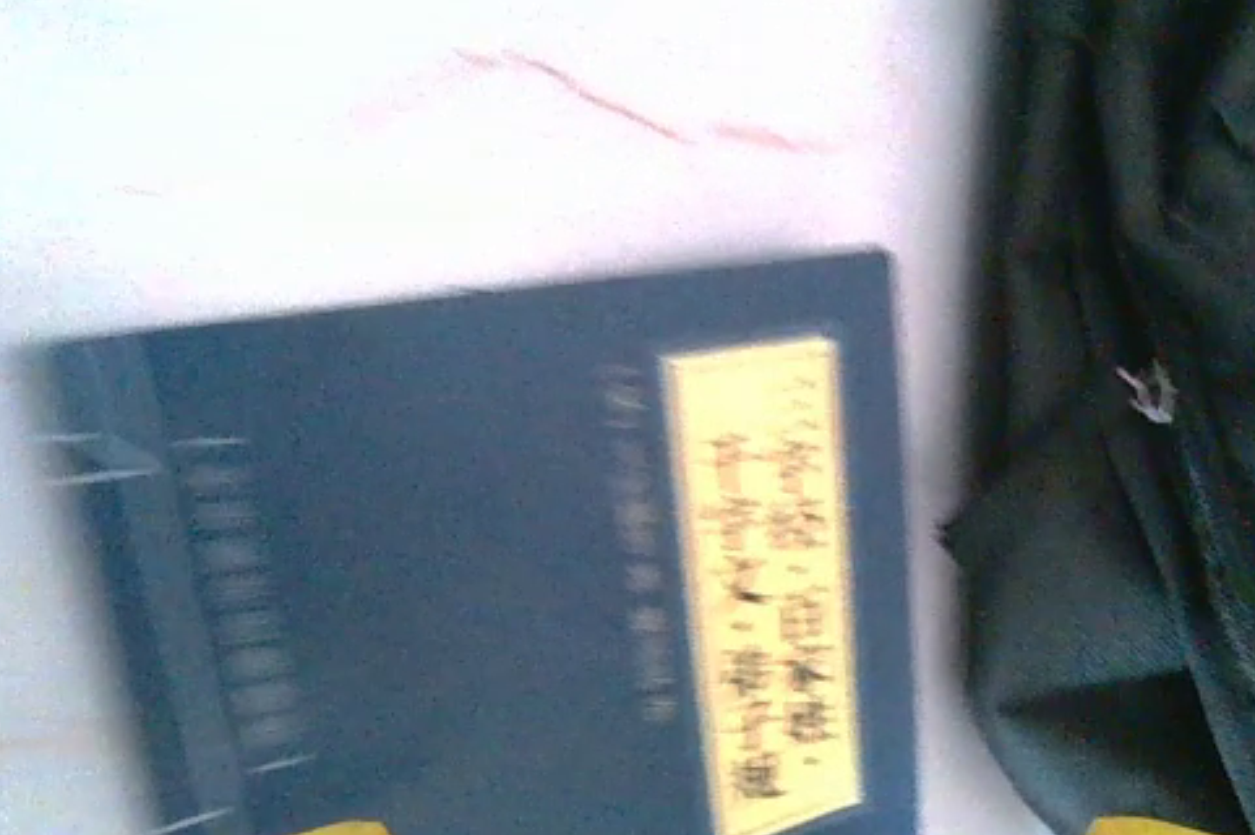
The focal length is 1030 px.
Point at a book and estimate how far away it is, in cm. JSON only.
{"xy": [520, 577], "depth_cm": 15.9}
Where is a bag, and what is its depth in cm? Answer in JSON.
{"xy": [1251, 538], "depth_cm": 19.2}
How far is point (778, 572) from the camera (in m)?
0.183
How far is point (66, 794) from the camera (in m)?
0.136
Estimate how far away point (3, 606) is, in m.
0.130
